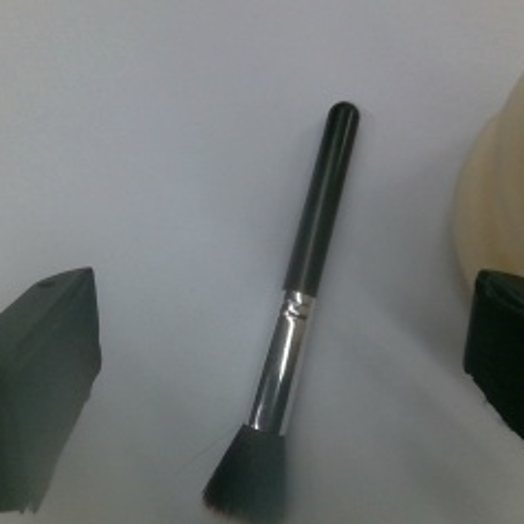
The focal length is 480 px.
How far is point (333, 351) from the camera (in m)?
0.165
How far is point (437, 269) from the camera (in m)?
0.167
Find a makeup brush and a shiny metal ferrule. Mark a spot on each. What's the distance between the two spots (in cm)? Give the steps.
Makeup brush: at (245, 489), depth ≈ 14.5 cm
Shiny metal ferrule: at (267, 421), depth ≈ 15.2 cm
Offset across the image ≈ 2.0 cm
Depth offset = 15.2 − 14.5 = 0.7 cm
Total distance = √(offset across the image² + depth offset²) = √(2.0² + 0.7²) = 2.1 cm
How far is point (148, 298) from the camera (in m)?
0.177
